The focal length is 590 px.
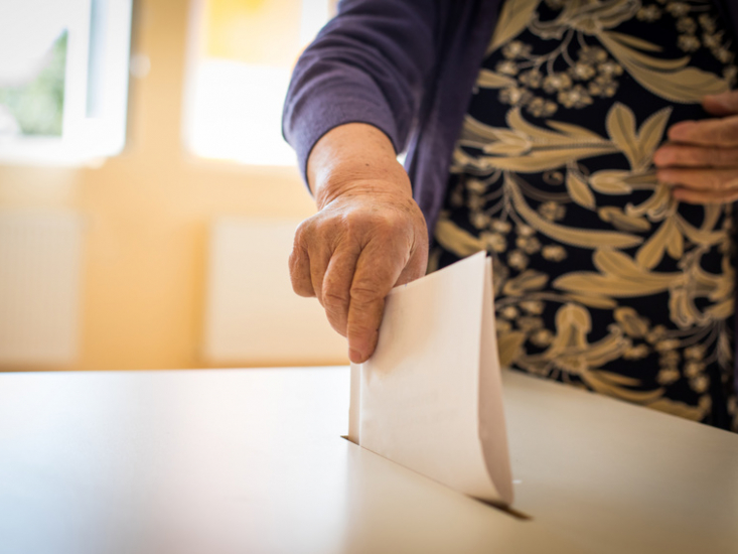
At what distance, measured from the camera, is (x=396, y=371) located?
390mm

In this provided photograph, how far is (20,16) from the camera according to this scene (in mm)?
2792

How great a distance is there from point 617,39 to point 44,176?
9.19ft

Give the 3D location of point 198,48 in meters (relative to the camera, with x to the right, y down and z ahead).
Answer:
(-0.85, -1.14, 2.97)

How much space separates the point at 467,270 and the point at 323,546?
0.16 meters

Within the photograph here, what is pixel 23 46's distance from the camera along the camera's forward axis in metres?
2.82

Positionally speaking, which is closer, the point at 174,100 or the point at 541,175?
the point at 541,175

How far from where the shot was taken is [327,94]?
1.96ft

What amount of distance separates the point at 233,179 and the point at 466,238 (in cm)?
250

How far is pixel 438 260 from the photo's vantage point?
2.52ft

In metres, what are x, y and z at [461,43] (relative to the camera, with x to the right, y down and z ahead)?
(0.12, -0.29, 0.73)

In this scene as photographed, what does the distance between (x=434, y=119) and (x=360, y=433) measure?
17.3 inches

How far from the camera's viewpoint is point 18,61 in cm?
283

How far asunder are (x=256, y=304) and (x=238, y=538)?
2.79 meters

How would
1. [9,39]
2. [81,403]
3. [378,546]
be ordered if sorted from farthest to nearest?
[9,39] > [81,403] > [378,546]

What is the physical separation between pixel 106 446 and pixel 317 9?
3125 millimetres

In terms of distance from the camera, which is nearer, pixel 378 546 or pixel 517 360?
pixel 378 546

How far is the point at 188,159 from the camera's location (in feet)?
9.78

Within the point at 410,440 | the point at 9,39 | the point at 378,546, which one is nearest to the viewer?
the point at 378,546

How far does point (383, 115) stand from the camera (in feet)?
1.98

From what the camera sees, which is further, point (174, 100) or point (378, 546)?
point (174, 100)

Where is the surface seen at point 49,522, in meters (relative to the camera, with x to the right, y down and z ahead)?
(-0.16, 0.12, 0.29)

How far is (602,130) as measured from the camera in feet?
2.32
